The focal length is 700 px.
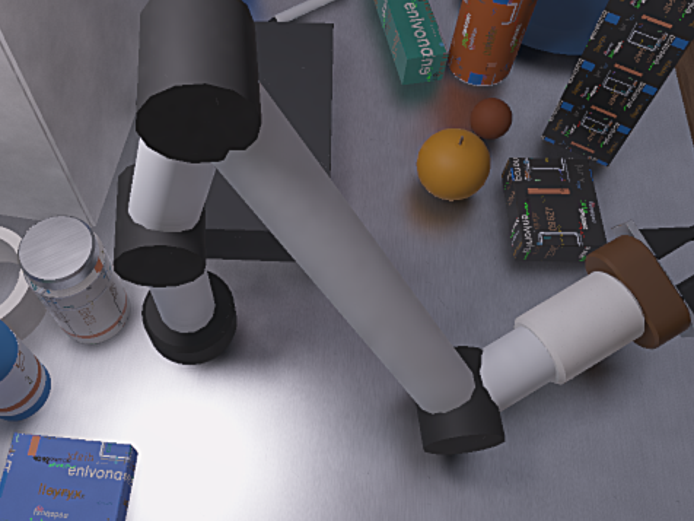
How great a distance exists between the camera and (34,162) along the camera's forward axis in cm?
53.8

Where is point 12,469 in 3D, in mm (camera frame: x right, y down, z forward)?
(-244, 152, 495)

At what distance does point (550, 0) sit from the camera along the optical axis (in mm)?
790

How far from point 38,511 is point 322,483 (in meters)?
0.206

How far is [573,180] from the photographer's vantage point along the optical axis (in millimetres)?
647

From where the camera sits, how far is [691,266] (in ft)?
2.123

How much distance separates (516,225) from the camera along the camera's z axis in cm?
63.0

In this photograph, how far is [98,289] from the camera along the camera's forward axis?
0.506 meters

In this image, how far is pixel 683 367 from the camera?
0.602 meters

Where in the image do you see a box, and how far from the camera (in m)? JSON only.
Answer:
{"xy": [404, 12], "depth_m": 0.721}

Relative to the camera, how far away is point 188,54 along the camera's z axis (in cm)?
29.5

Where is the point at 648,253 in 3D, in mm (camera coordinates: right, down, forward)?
(216, -6, 529)
